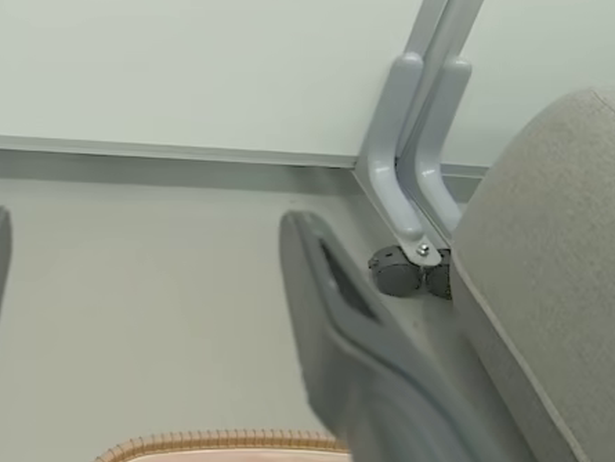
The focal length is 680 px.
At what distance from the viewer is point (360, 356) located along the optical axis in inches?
3.40

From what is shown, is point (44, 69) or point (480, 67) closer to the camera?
point (44, 69)

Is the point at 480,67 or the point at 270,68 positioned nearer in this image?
the point at 270,68

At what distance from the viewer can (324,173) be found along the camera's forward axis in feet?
3.508

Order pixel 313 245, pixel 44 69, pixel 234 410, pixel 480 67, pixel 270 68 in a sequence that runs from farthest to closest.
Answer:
pixel 480 67
pixel 270 68
pixel 44 69
pixel 234 410
pixel 313 245

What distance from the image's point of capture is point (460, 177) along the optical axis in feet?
3.431

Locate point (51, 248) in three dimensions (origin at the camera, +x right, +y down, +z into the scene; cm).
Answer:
(-30.1, 2.2, 77.4)

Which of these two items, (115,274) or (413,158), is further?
(413,158)

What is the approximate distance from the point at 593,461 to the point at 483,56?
0.525 meters

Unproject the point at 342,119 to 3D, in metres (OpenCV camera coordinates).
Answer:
(0.044, -0.149, 0.938)

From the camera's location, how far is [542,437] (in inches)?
26.21

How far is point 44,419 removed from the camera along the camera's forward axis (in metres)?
0.602

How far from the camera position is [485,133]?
102.3cm

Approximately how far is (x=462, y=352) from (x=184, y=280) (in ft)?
1.062

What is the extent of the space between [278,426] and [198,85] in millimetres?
413

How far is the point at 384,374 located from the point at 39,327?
0.667 m

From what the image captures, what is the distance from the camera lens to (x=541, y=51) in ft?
3.164

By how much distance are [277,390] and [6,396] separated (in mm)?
272

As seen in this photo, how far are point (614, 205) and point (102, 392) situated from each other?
1.538 ft

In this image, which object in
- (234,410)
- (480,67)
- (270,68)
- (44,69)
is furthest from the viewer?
(480,67)

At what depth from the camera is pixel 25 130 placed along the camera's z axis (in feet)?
2.603

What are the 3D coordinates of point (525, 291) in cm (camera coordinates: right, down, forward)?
(18.9, 5.2, 68.1)

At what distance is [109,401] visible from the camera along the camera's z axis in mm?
643
